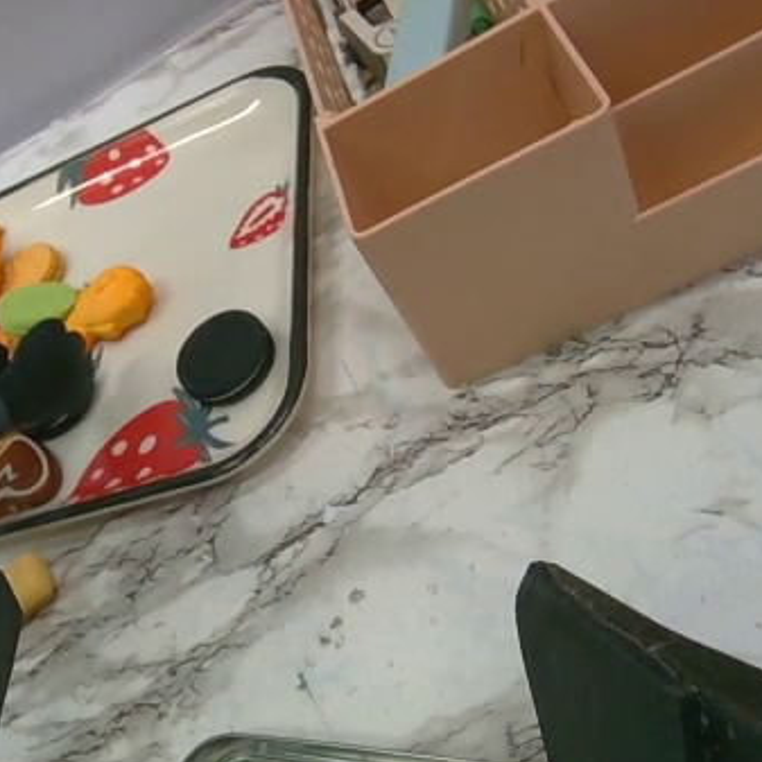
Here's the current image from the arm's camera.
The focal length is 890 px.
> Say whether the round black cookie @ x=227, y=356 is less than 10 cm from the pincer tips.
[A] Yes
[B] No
B
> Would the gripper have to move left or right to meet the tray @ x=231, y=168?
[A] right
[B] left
B
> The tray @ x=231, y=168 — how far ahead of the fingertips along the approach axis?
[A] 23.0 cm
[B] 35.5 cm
B
